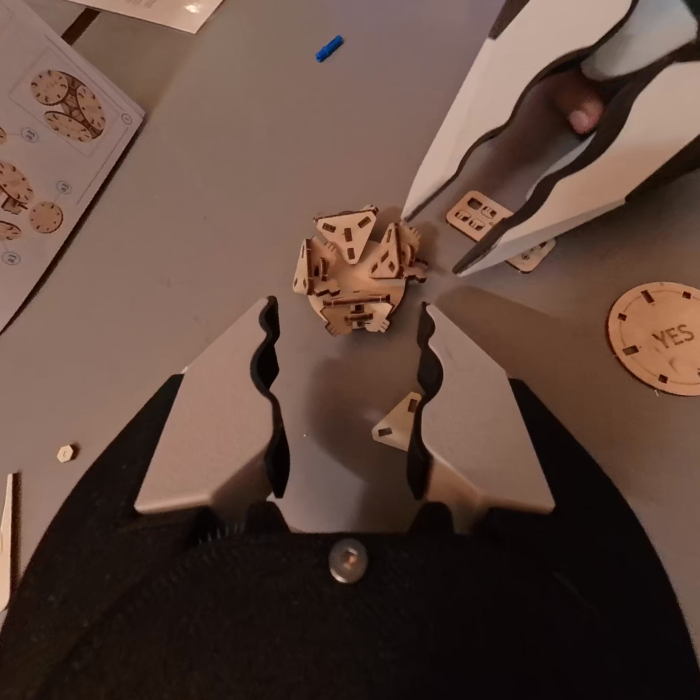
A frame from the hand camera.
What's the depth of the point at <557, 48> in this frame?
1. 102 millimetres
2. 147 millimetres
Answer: 1
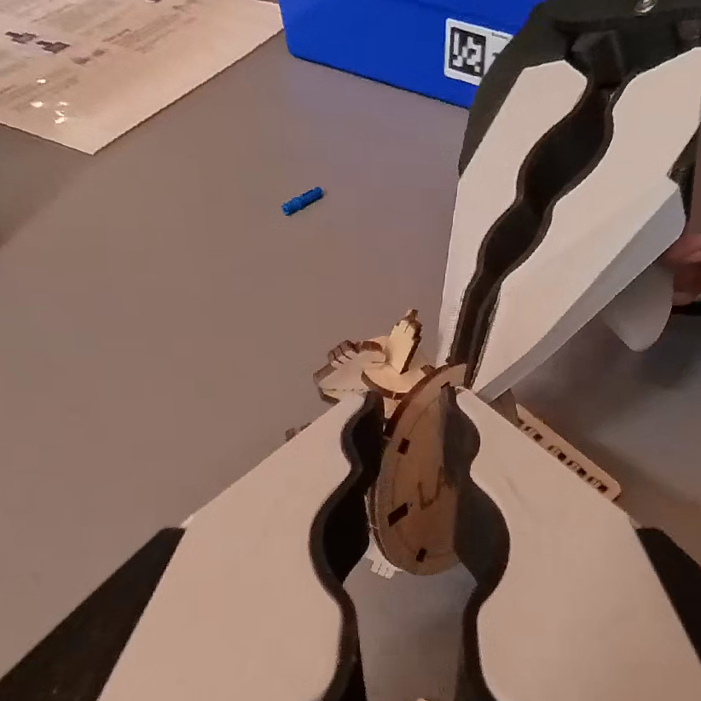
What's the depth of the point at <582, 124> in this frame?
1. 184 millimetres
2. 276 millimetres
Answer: 1
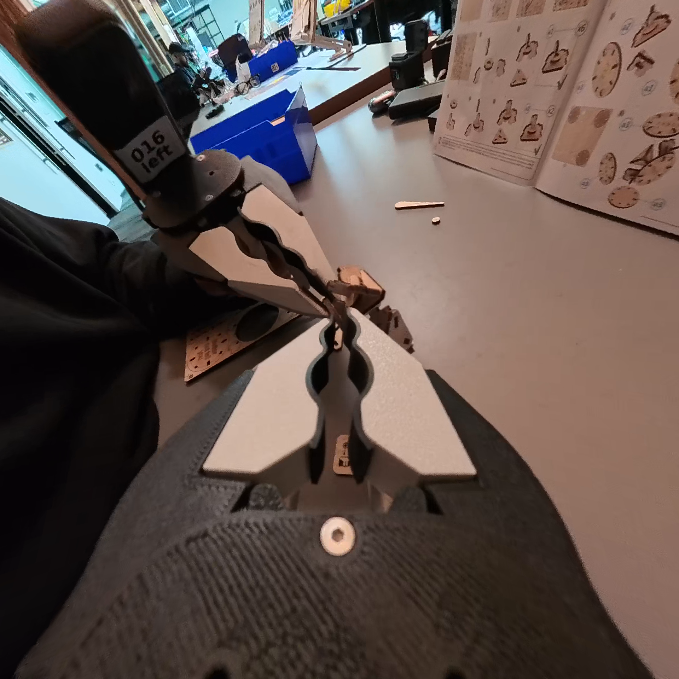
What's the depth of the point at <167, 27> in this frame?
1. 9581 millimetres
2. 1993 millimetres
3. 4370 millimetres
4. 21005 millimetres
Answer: 3
